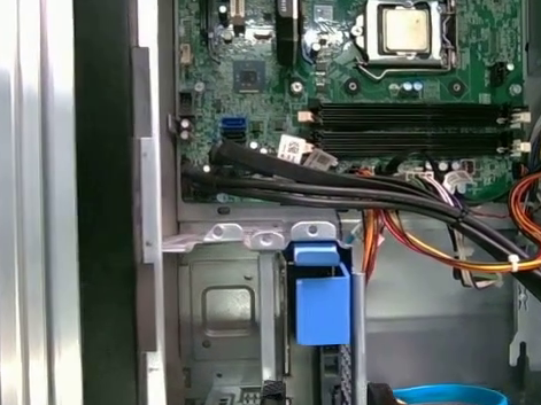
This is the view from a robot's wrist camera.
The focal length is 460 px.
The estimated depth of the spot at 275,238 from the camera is 17.3 centimetres.
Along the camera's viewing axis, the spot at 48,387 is 32.8 centimetres out.
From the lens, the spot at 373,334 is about 32.6 centimetres away.
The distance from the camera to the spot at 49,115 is 33.2 centimetres.
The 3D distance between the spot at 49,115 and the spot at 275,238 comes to 23.6 centimetres.
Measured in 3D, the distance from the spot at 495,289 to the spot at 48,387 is 33.5 centimetres.
